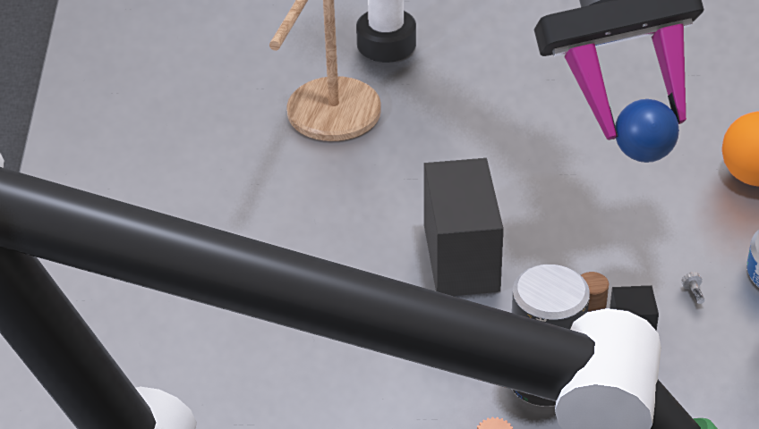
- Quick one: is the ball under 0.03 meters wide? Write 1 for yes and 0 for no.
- 0
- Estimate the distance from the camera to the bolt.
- about 1.49 meters
